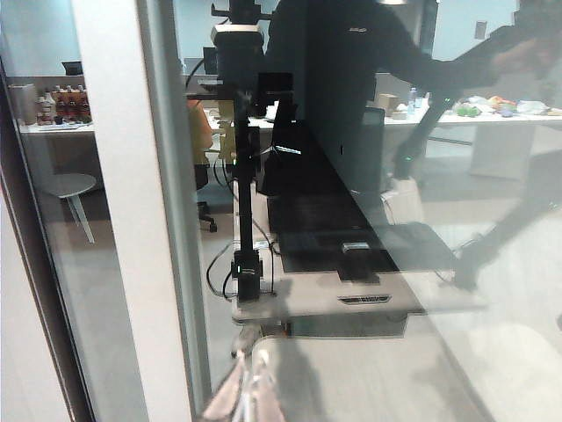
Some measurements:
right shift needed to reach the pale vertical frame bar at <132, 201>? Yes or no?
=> No
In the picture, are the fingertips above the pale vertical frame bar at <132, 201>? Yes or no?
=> No
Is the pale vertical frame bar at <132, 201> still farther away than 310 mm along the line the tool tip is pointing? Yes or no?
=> No
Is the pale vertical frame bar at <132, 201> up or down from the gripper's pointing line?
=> Down
